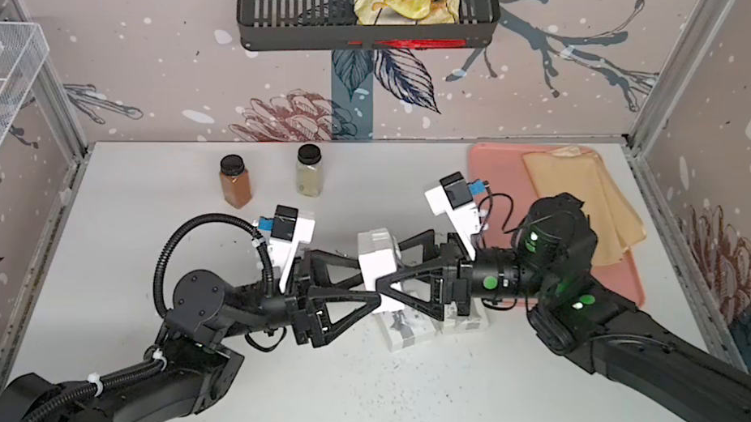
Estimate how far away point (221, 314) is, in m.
0.619
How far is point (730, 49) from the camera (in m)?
1.008
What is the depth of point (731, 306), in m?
1.003
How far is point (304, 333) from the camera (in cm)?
65.2
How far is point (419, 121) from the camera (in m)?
1.244
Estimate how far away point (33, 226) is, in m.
1.147
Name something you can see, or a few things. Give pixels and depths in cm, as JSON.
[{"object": "pale spice jar", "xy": [309, 168], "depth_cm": 108.7}, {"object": "orange spice jar", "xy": [238, 186], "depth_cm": 109.5}]
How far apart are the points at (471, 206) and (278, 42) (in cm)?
44.9
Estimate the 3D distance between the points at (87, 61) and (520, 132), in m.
0.890
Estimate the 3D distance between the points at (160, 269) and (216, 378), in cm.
15.2
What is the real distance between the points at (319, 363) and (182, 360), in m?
0.324
